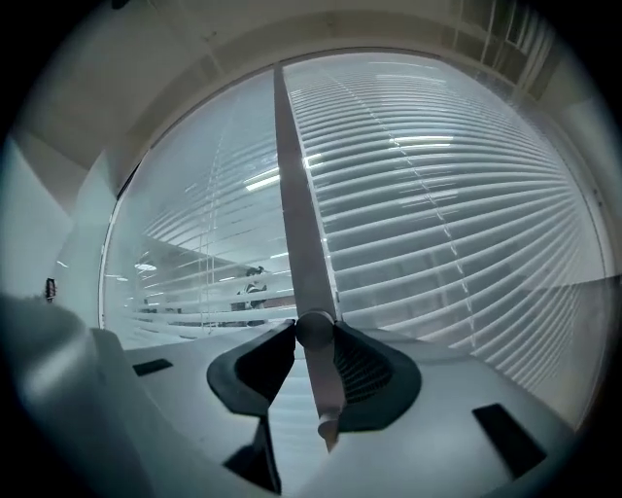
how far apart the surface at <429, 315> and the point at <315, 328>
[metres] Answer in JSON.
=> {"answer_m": 0.104}
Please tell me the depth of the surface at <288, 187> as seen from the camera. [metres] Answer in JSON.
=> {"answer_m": 0.160}
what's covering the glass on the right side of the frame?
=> Those are horizontal slatted blinds, light in colour.
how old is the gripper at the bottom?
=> Can't tell its age from a photo.
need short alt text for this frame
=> Fisheye gripper view of an office window
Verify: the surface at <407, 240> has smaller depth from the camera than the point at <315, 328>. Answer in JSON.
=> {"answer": false}
